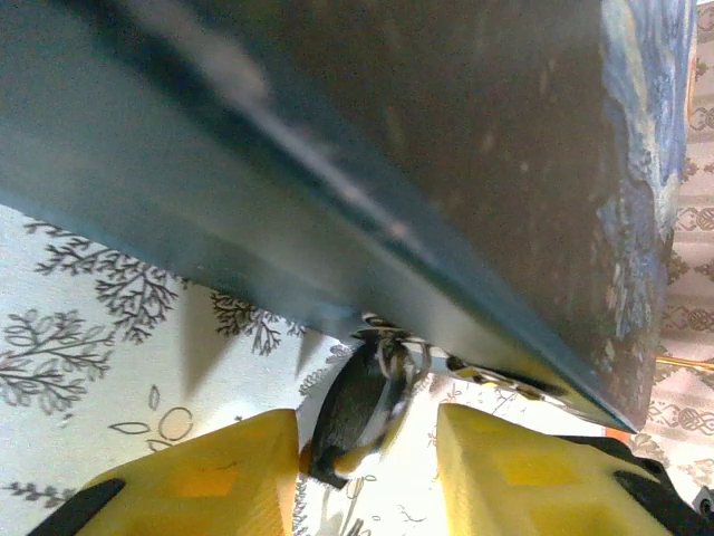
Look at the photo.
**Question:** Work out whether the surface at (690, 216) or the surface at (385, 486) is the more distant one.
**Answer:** The farther one is the surface at (690, 216).

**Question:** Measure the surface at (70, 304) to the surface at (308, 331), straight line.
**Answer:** Somewhere around 2.3 inches.

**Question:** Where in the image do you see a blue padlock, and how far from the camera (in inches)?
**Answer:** I don't see the blue padlock anywhere in the frame.

